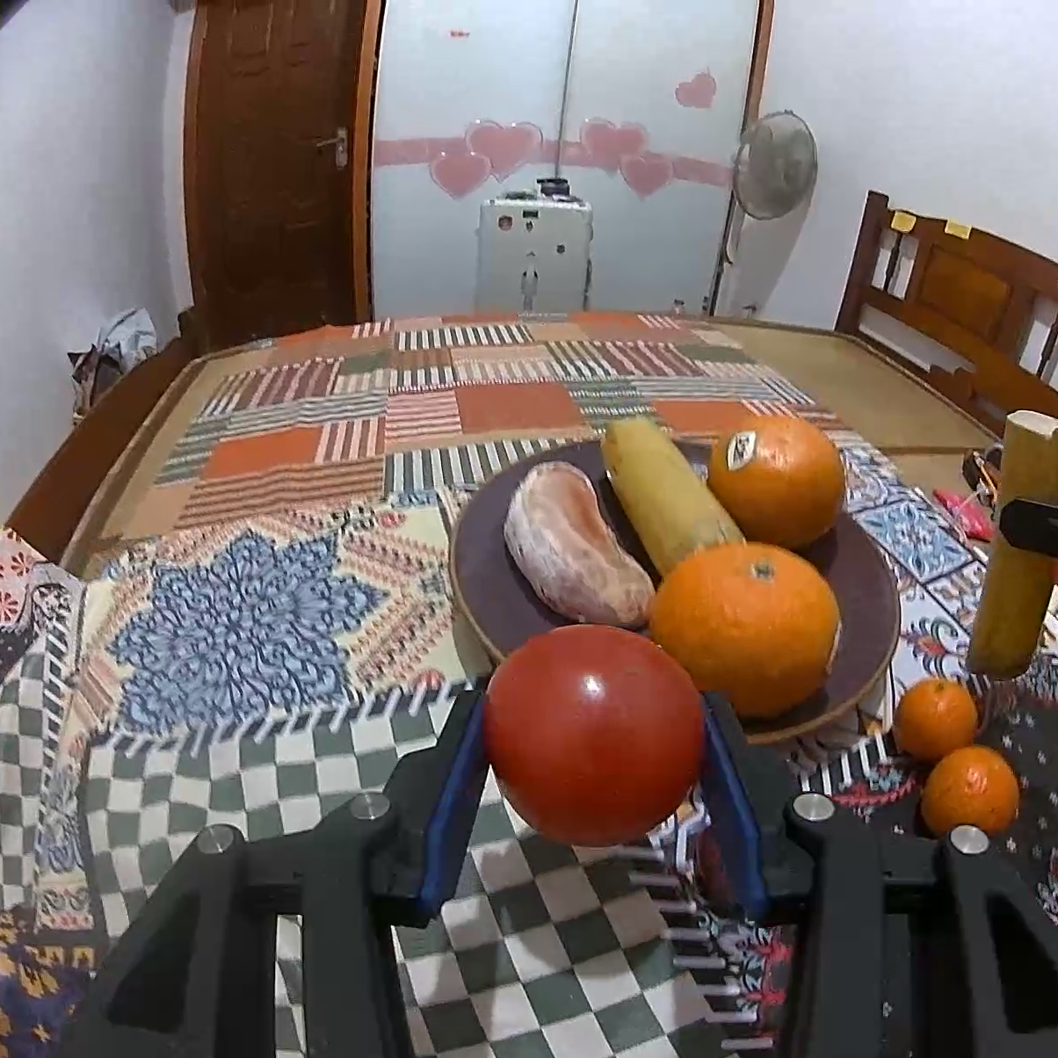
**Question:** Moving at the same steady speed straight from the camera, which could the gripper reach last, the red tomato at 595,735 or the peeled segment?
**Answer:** the peeled segment

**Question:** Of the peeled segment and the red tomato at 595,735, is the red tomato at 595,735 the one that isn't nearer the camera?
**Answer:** no

